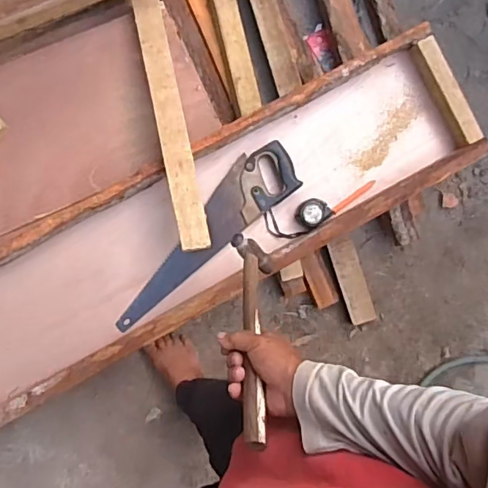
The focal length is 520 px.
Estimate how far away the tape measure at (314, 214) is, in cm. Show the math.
Opposite edges: (299, 224), (326, 202)
True size parallel to the image plane ~ 7.2 cm
Size in the image = sqrt((326 - 299)**2 + (224 - 202)**2) = 35 px
Depth = focal length * true size / size in the image = 520 * 7.2 / 35 = 107.0 cm
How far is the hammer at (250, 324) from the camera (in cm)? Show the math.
Opposite edges: (243, 234), (257, 447)
True size parallel to the image plane ~ 27.0 cm
Size in the image = sqrt((257 - 243)**2 + (447 - 234)**2) = 213 px
Depth = focal length * true size / size in the image = 520 * 27.0 / 213 = 65.9 cm
